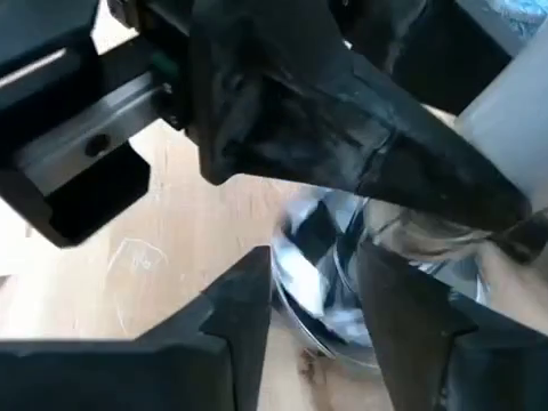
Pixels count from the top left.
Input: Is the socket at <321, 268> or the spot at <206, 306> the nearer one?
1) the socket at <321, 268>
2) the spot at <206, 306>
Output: 2)
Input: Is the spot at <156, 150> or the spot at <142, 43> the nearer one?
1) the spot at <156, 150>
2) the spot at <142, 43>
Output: 2)
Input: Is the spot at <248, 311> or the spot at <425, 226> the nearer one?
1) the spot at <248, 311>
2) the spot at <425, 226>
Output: 1)
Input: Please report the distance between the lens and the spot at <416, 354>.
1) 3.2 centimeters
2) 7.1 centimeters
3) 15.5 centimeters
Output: 2)
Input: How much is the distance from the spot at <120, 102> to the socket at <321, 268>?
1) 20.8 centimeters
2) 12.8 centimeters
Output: 2)
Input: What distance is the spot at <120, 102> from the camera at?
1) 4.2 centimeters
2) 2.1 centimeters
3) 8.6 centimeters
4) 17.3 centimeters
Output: 3)
